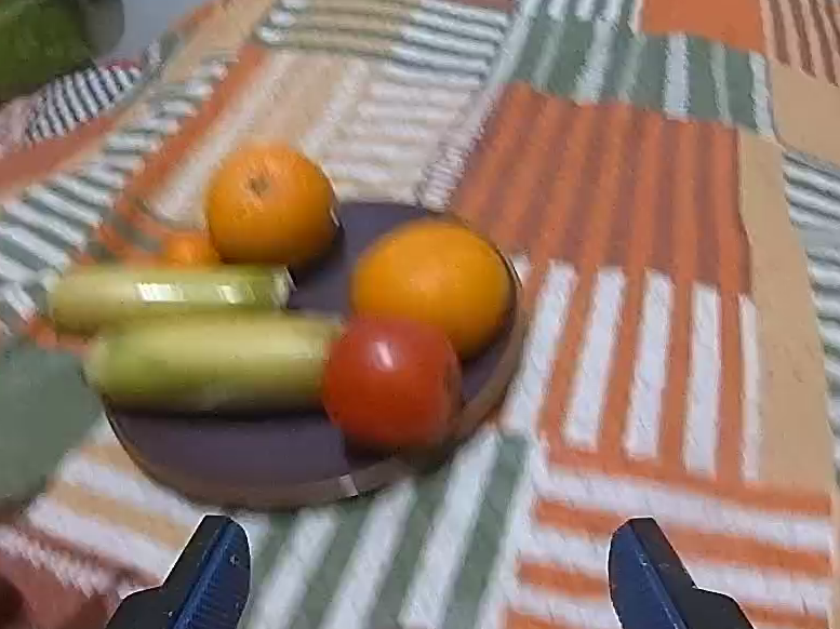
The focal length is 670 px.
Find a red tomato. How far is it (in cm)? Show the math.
Pixel: (392, 375)
Opposite edges: (322, 384), (460, 384)
Span in the image = 460 - 322 = 138 px
Real span: about 4.7 cm
Distance = focal length * real span / span in the image = 670 * 4.7 / 138 = 22.8 cm
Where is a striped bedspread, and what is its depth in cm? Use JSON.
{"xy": [754, 360], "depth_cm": 27.0}
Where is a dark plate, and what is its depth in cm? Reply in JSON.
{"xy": [284, 458], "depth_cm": 25.4}
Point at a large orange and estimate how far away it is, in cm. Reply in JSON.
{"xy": [267, 204], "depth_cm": 30.8}
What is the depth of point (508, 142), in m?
0.409
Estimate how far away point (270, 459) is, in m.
0.253
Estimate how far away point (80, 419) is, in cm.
28.1
